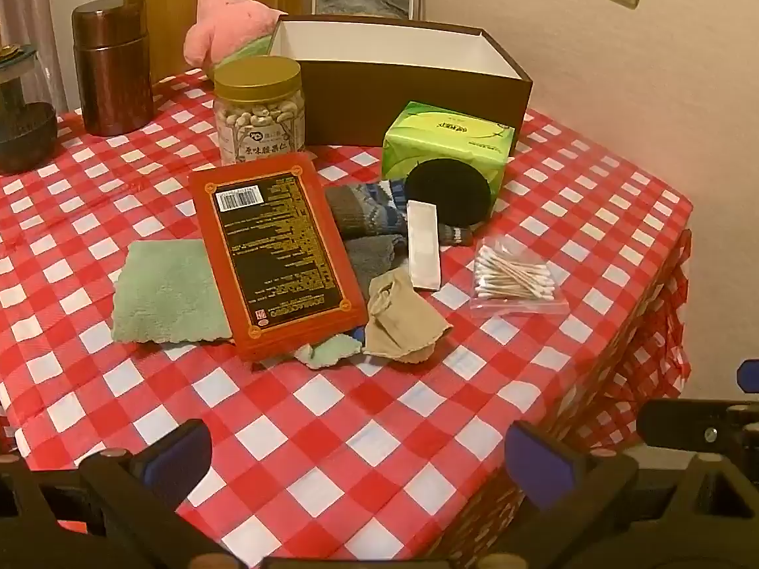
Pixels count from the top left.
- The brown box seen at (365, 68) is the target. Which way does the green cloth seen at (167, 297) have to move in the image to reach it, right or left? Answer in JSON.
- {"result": "right"}
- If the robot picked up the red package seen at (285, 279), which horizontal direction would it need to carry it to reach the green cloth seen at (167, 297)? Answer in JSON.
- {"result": "left"}
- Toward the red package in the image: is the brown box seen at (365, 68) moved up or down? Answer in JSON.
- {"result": "down"}
